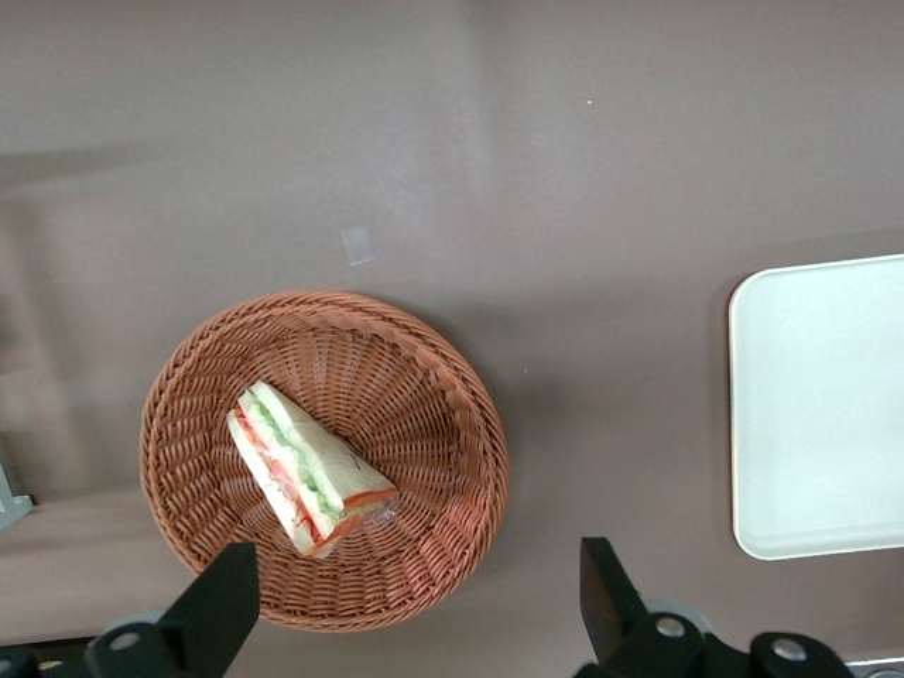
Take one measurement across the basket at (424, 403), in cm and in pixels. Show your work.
Real size ≈ 29.3 cm
Edge pixels: (170, 356), (479, 560)
Size in pixels = √((479 - 170)² + (560 - 356)²) = 370 px
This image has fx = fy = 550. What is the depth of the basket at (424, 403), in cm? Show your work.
Depth = focal length · real size / size in pixels = 550 · 29.3 / 370 = 43.6 cm
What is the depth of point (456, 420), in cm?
46.4
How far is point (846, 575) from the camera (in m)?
0.508
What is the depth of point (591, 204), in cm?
44.4
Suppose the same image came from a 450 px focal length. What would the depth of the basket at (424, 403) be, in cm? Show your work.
Depth = focal length · real size / size in pixels = 450 · 29.3 / 370 = 35.6 cm
